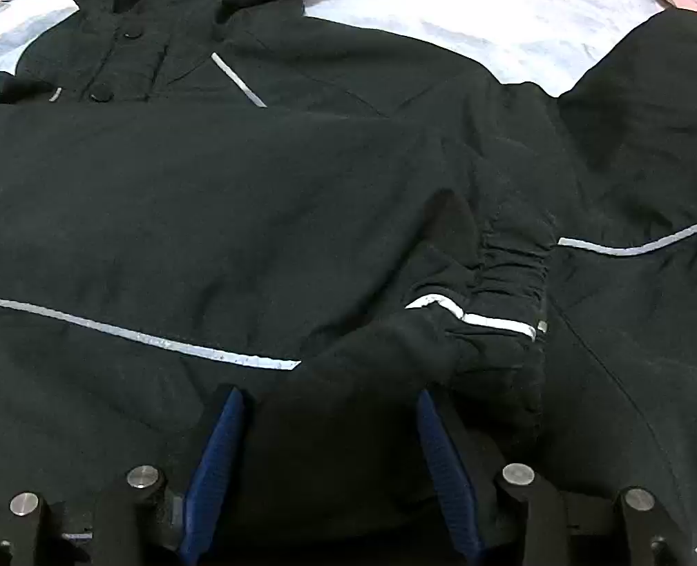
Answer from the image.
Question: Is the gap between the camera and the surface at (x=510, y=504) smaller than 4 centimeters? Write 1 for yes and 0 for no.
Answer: 0

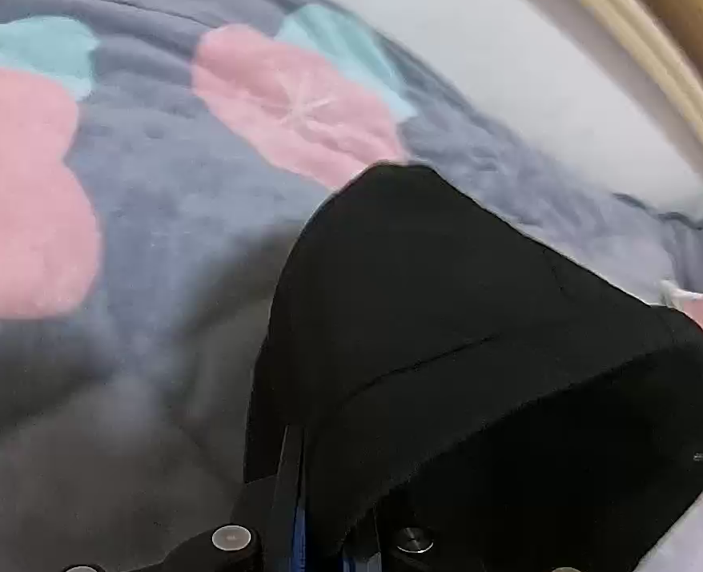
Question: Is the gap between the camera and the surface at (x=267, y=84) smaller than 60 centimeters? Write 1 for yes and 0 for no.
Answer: 1

